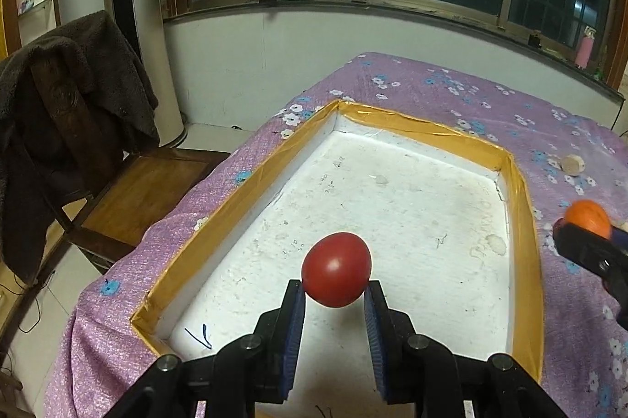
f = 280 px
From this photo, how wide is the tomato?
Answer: Close to 2.6 cm.
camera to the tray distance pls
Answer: It's 19.7 cm away.
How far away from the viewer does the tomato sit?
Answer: The depth is 10.3 cm.
